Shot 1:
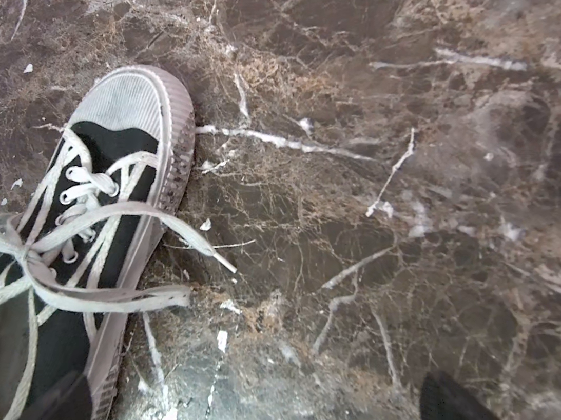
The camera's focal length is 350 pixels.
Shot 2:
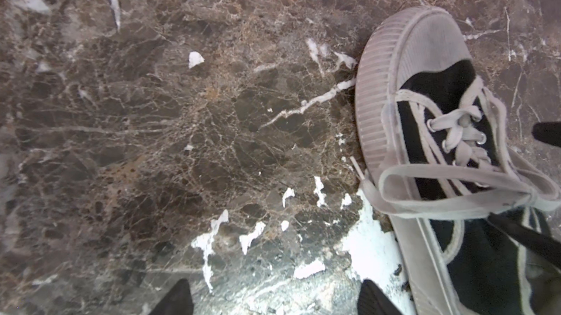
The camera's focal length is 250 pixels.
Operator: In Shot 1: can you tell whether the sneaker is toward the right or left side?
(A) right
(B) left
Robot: B
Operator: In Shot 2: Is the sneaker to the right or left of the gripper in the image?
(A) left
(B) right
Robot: B
